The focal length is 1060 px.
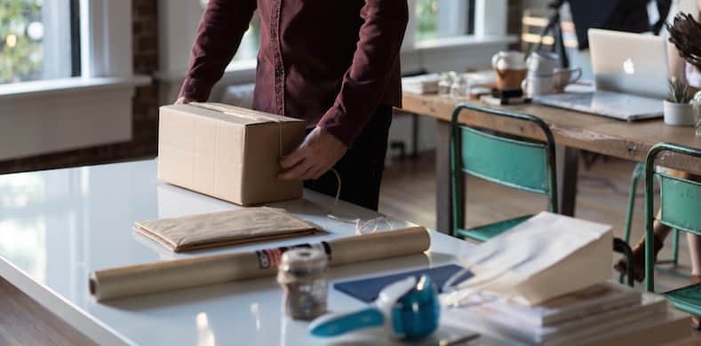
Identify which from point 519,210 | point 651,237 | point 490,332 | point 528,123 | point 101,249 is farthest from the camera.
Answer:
point 519,210

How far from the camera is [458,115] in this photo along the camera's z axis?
353 cm

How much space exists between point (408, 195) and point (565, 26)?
173cm

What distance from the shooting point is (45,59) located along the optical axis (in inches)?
183

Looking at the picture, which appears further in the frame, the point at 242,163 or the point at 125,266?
the point at 242,163

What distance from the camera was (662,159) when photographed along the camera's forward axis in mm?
2924

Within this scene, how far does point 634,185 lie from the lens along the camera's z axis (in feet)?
13.3

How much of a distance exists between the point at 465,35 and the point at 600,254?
5.05 metres

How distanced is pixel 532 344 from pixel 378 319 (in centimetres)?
22

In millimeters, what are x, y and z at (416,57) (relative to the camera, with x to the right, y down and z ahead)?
(375, -661, 6039)

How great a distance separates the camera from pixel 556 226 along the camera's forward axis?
5.42 ft

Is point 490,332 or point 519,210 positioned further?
point 519,210

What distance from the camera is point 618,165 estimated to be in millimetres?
6152

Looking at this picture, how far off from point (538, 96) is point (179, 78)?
6.54 feet

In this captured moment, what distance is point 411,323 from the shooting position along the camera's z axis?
1428mm

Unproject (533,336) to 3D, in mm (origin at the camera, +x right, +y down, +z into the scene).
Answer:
(253, 227, 1464)

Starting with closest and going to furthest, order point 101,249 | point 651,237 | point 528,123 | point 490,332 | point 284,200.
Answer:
point 490,332 < point 101,249 < point 284,200 < point 651,237 < point 528,123

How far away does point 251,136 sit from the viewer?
2125 mm

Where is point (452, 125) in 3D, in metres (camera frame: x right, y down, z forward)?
(0.32, -0.15, 3.32)

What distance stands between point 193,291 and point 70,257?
0.92 feet

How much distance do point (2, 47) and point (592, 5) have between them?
3.03m

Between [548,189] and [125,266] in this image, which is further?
[548,189]

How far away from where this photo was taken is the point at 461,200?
355 centimetres
